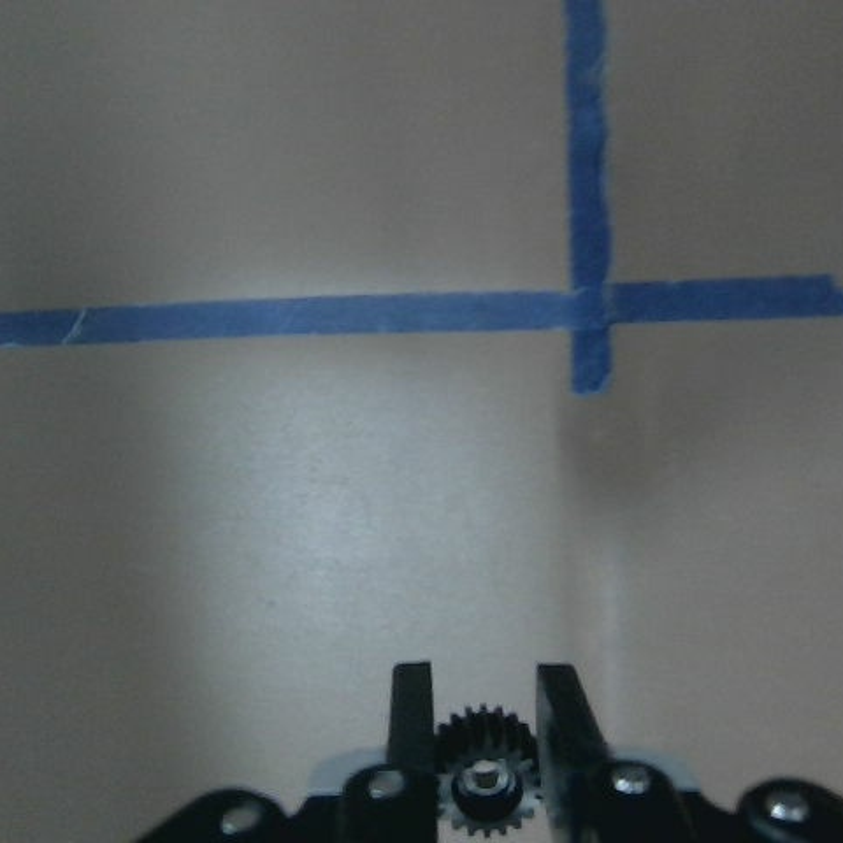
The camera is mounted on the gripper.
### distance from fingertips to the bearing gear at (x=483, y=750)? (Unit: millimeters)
7

